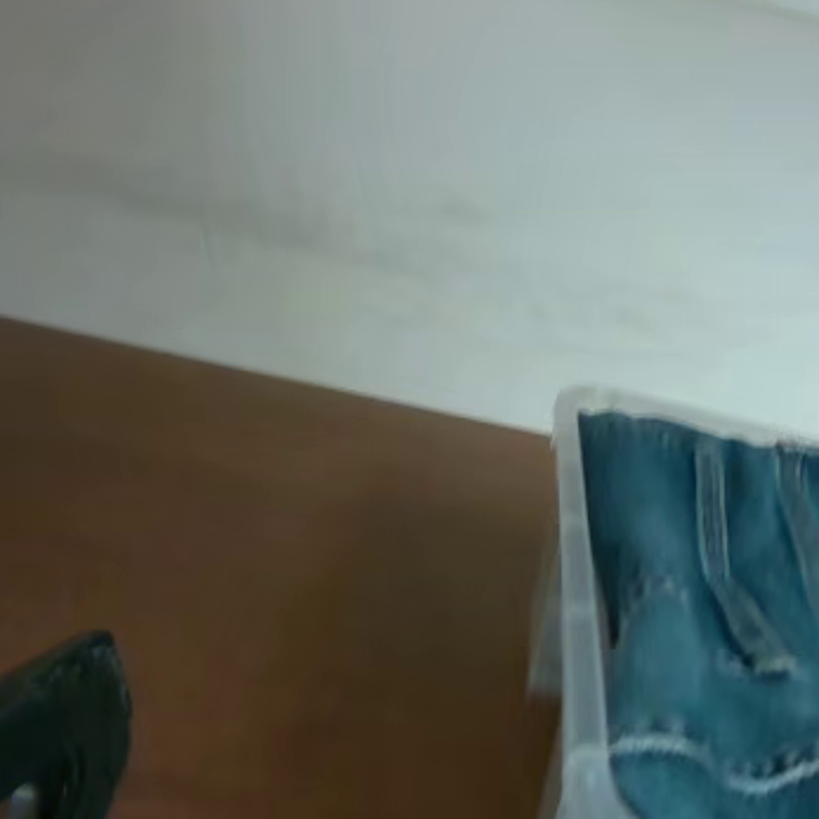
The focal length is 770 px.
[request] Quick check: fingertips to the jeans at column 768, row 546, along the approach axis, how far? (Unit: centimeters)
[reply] 20.3 centimeters from the fingertips.
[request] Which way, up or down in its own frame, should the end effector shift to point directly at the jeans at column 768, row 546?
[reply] Shift down.
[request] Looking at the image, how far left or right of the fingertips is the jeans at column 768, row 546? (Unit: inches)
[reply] Should be 4.6 inches to the right.
